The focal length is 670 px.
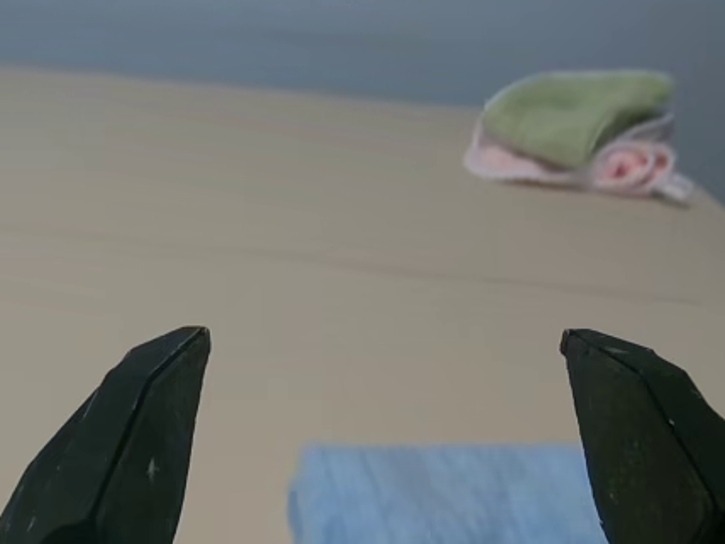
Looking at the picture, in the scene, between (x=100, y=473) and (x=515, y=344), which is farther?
(x=515, y=344)

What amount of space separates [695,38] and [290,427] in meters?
1.226

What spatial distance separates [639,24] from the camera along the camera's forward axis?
1227mm

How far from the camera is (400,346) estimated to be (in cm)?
37.4

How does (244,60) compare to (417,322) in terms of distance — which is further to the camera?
(244,60)

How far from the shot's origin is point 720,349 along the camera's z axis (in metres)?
0.415

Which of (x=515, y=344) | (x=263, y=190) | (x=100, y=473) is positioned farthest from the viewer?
(x=263, y=190)

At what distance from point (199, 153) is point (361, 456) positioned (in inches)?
19.54

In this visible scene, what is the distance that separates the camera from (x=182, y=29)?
1237 mm

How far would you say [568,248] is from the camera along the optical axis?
551 mm

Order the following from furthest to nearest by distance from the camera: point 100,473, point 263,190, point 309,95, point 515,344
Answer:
point 309,95
point 263,190
point 515,344
point 100,473

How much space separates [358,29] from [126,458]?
1.243m

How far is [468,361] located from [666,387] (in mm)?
271

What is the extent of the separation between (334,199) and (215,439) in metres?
0.349

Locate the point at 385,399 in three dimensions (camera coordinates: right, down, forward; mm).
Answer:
(11, 61, 324)

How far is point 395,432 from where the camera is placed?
300mm

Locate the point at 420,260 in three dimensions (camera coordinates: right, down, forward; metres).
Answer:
(0.042, -0.008, 0.493)

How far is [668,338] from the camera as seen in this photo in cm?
42.3

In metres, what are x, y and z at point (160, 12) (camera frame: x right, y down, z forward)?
(-0.372, -0.476, 1.223)

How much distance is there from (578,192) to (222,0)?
31.71 inches

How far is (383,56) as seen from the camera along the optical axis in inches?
49.46

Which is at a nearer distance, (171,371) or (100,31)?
(171,371)

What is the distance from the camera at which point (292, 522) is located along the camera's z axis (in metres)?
0.243
